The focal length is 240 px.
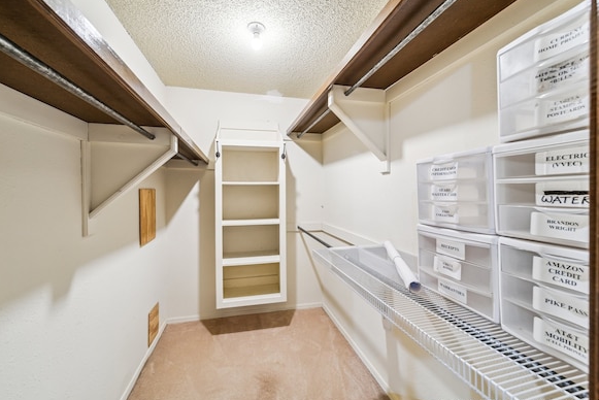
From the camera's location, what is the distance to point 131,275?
1550mm

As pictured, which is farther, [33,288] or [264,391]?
[264,391]

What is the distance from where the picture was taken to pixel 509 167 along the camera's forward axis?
0.65 m

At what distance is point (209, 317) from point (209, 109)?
204cm

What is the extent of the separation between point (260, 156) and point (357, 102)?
1.30 meters

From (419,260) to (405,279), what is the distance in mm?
90

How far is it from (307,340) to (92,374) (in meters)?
1.40

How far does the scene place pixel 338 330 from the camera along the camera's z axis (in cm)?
216

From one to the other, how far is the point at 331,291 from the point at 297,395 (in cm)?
98

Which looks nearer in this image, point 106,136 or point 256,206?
point 106,136

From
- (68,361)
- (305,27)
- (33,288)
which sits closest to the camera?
(33,288)

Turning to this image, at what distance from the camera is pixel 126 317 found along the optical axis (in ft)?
4.87

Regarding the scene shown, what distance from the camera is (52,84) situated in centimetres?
73

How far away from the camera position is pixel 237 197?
7.92 feet

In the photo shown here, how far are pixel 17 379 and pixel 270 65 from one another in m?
2.10

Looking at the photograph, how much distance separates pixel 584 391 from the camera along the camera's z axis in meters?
0.46

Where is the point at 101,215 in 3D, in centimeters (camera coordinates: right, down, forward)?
(-104, 8, 125)

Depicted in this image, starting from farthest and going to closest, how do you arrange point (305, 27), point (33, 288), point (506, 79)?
point (305, 27) > point (33, 288) > point (506, 79)

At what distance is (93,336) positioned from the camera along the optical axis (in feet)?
3.83

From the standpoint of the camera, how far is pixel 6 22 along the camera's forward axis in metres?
0.48

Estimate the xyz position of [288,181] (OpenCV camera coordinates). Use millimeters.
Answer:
(-127, -195, 2566)

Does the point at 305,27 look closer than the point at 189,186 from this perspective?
Yes

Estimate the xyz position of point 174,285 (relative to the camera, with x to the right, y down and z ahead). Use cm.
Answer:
(-121, 82, 232)
